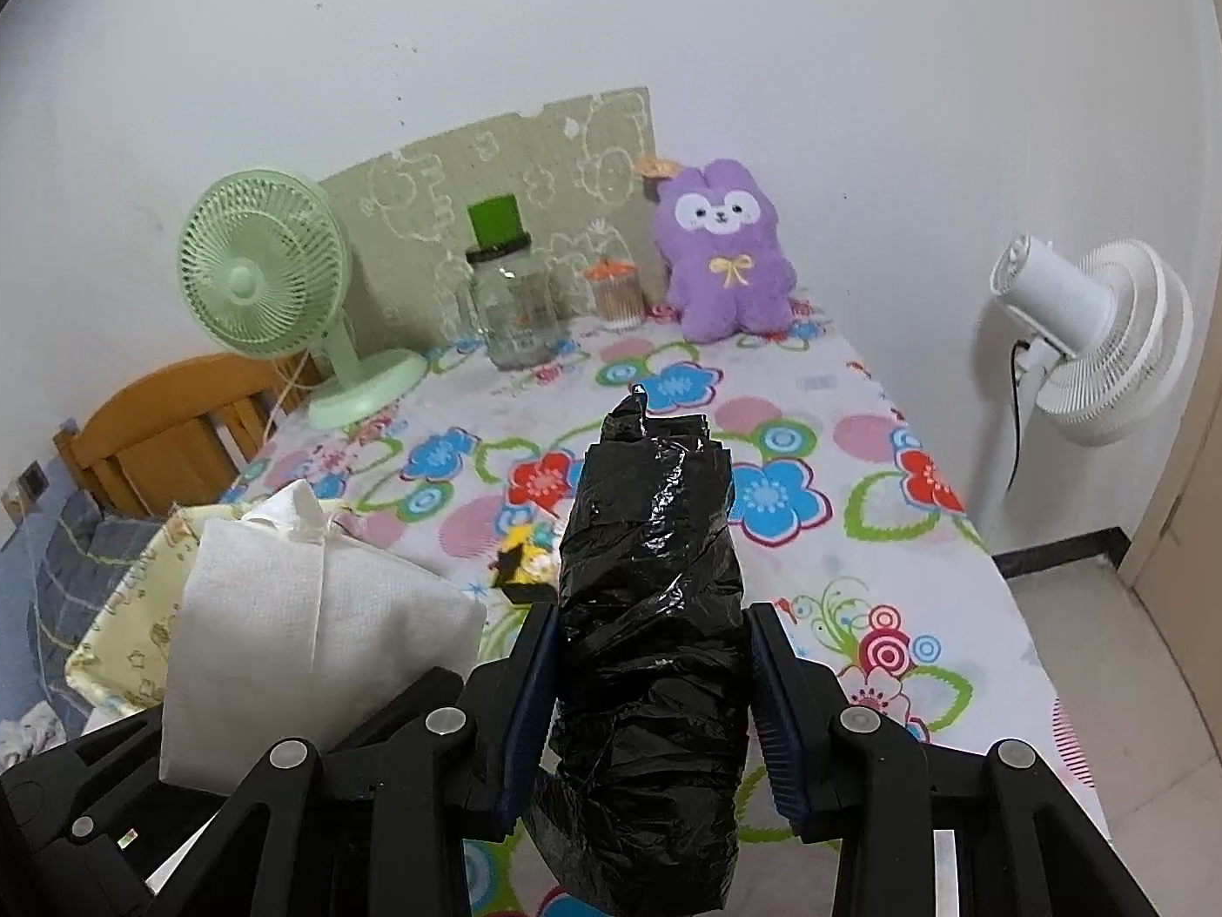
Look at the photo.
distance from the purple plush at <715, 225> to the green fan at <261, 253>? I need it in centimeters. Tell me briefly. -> Roughly 45.9 cm.
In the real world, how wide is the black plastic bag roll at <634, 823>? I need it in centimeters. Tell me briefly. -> I'd say 3.7 cm.
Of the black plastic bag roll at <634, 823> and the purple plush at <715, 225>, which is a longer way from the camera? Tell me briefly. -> The purple plush, it's more distant.
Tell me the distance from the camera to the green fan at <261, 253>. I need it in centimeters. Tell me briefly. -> About 37.8 cm.
